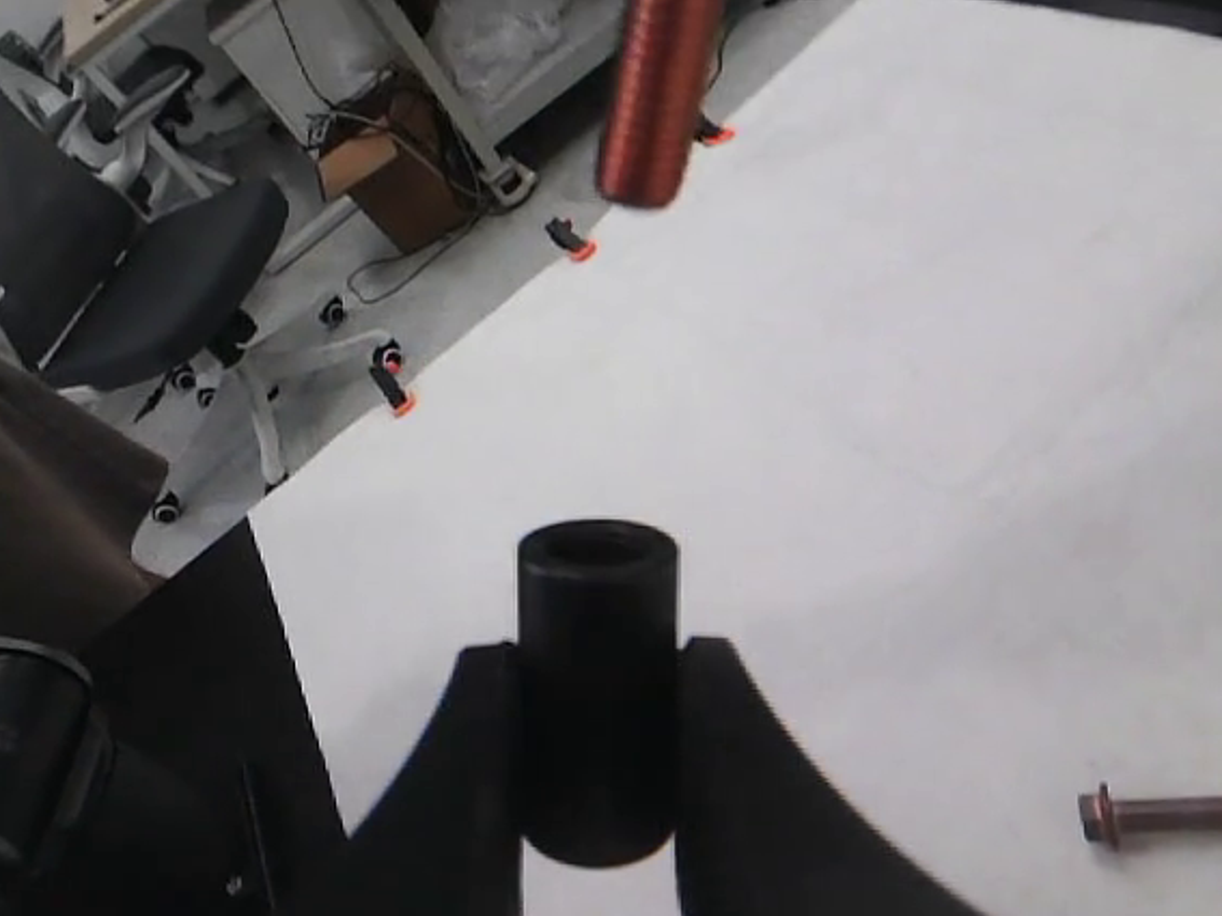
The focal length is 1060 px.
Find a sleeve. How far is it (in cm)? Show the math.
Position in the image: (600, 714)
Edges: (599, 520), (599, 867)
Span in pixels = 867 - 520 = 347 px
Actual span ~ 3.5 cm
Distance = focal length * actual span / span in pixels = 1060 * 3.5 / 347 = 10.7 cm
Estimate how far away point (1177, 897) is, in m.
0.325
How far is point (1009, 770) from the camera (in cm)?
37.6
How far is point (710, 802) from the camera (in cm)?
8.8
